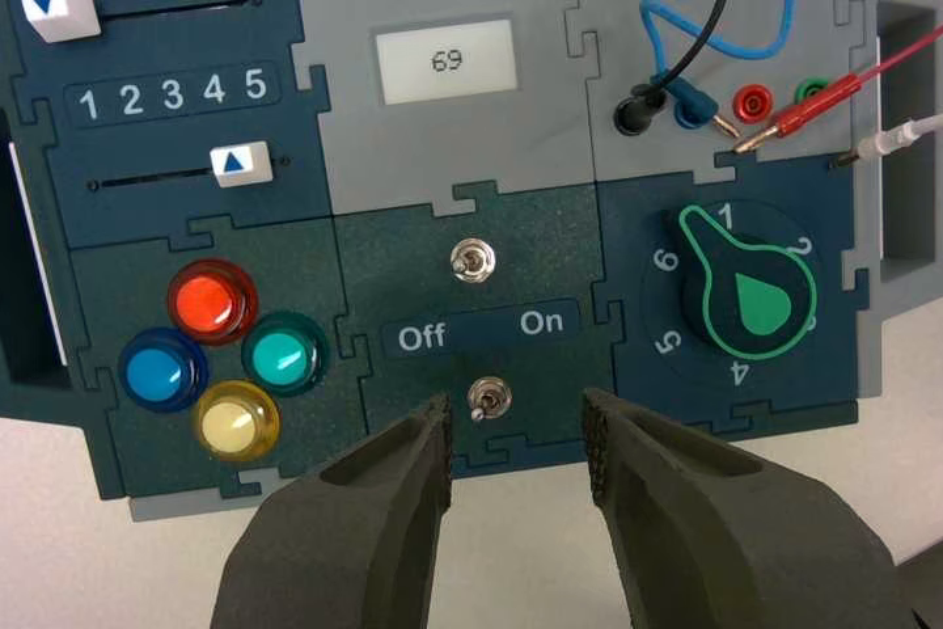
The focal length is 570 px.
**Question:** Suppose a coordinate system puts the display at a higher x than the green knob. Toward which image side, left or right, does x increase?
Options: right | left
**Answer:** left

**Question:** Someone meant to say 'the left one' of the green knob and the display, as the camera sees them, but said 'the right one' by mistake. Which did they intend, the display or the green knob?
Options: the green knob | the display
**Answer:** the display

